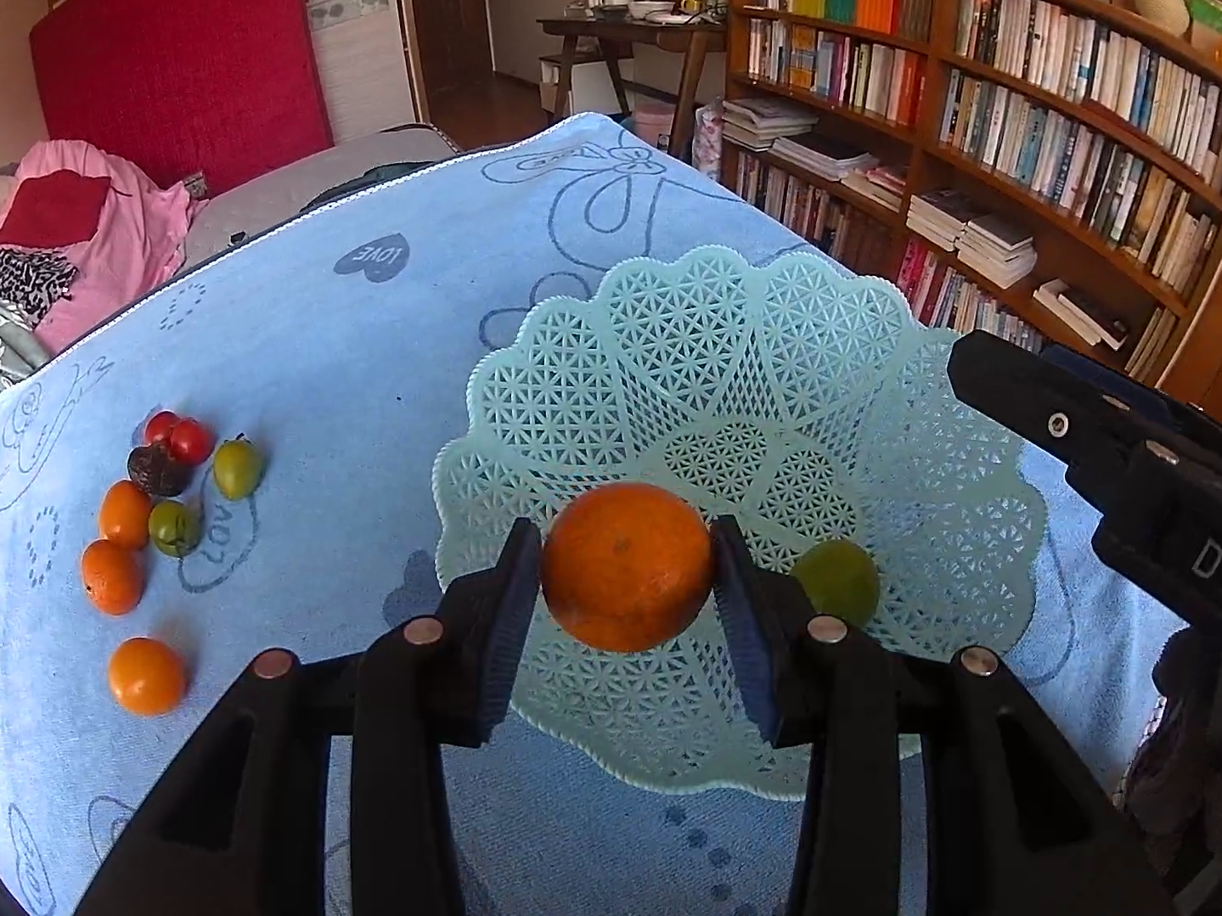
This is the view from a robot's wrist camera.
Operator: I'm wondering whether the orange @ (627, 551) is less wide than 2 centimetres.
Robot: nope
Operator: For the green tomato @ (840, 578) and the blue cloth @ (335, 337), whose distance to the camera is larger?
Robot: blue cloth
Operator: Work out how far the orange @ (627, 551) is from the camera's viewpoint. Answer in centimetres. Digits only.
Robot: 10.1
